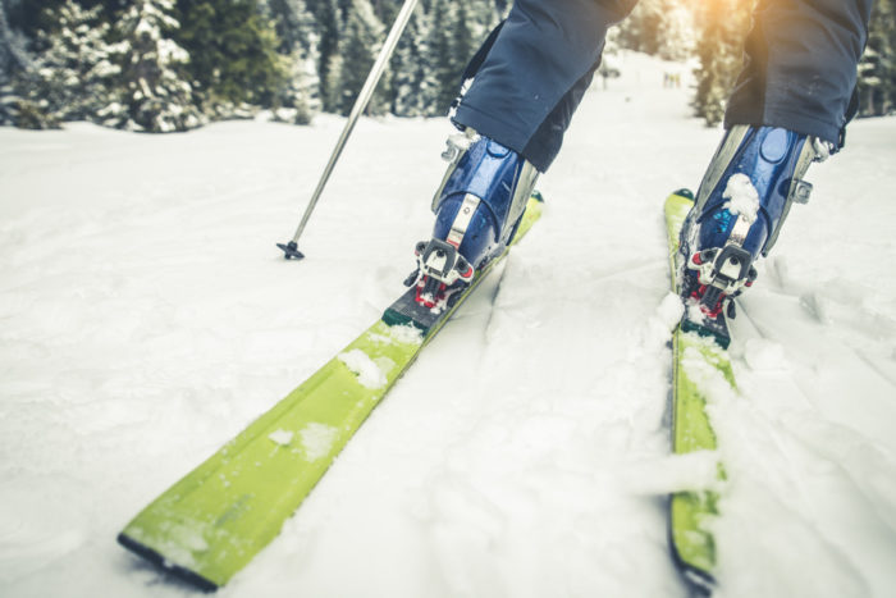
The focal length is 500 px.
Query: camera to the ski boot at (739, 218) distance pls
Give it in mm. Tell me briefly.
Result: It's roughly 769mm from the lens.
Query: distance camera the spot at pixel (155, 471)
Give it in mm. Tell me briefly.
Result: Its depth is about 565mm.
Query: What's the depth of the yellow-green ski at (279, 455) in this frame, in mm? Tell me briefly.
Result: 566mm, roughly.
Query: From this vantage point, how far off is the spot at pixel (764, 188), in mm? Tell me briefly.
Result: Roughly 776mm.
